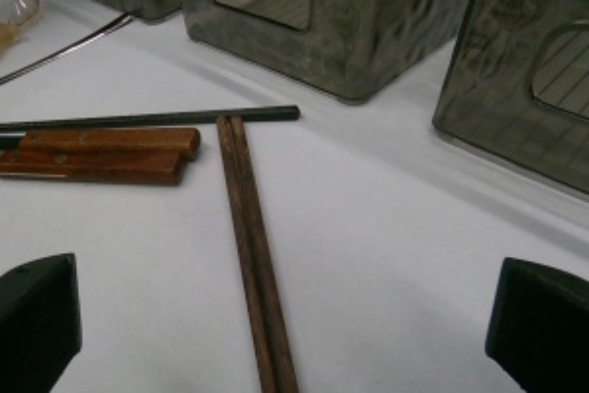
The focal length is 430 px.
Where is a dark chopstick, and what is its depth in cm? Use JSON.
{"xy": [275, 368], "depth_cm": 14.0}
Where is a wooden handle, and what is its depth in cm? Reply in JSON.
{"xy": [112, 168], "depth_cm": 20.5}
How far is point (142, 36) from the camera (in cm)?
31.5
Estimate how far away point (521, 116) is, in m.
0.175
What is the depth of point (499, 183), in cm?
18.5
